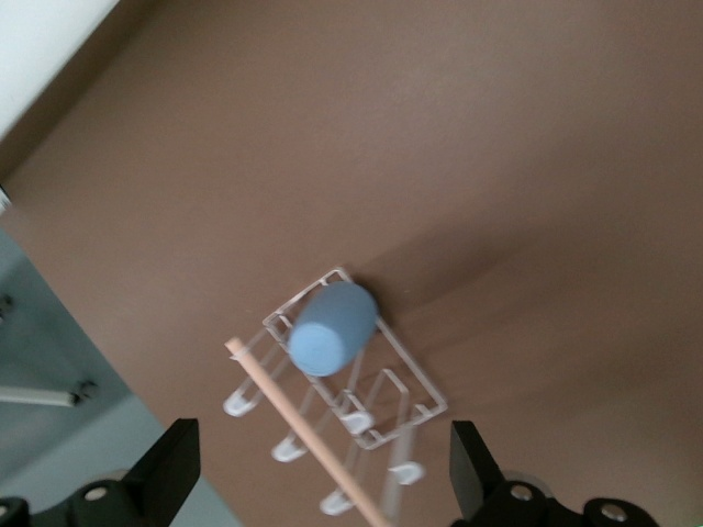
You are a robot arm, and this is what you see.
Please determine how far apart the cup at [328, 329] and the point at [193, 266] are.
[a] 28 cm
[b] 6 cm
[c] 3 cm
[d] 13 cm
[a]
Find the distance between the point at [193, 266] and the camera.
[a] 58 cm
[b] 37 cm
[a]
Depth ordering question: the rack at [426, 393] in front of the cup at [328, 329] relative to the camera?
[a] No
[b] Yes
[a]
